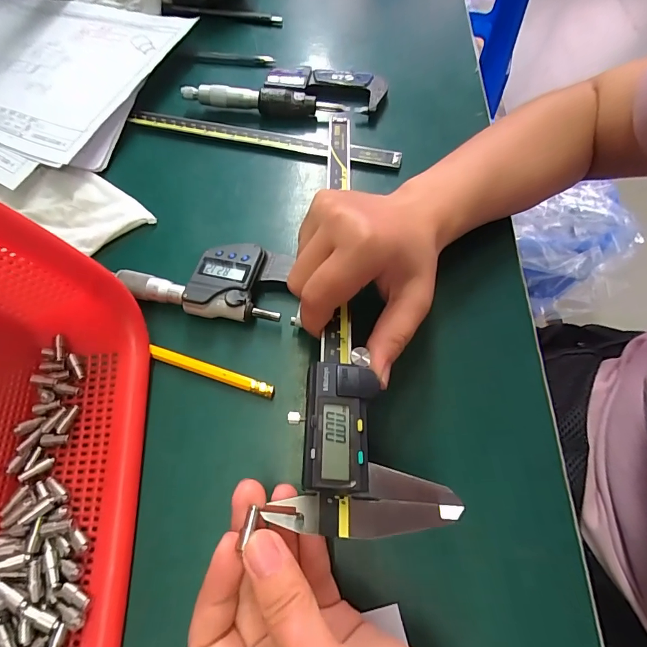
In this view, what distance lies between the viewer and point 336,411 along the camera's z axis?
0.631 ft

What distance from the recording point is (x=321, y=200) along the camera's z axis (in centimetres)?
22.2

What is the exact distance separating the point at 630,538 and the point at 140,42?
56.6 centimetres

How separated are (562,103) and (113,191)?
1.145 feet

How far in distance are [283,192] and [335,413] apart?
0.646 feet

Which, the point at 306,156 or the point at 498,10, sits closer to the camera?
the point at 306,156

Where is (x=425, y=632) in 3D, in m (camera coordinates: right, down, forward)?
(0.048, 0.149, 0.207)

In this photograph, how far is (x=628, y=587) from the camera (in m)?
0.29

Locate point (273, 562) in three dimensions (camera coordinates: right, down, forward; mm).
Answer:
(-21, 94, 162)

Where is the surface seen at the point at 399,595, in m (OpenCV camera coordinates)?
(0.037, 0.137, 0.214)

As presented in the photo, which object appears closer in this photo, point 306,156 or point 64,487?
point 64,487

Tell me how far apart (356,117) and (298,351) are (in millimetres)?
222

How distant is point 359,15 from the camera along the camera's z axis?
581 millimetres

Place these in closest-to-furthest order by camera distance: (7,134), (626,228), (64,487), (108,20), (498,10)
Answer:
(64,487)
(7,134)
(108,20)
(626,228)
(498,10)

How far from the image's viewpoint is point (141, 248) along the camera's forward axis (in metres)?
0.30

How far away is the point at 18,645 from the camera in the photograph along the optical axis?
188mm

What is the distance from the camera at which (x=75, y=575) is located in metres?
0.20

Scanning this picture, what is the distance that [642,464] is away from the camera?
0.28 m

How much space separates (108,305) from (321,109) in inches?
9.67

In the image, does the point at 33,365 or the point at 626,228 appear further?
the point at 626,228

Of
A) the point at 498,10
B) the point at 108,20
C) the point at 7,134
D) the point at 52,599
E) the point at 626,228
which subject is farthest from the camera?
the point at 498,10

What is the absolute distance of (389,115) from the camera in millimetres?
343

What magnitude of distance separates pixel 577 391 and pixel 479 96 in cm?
26.9
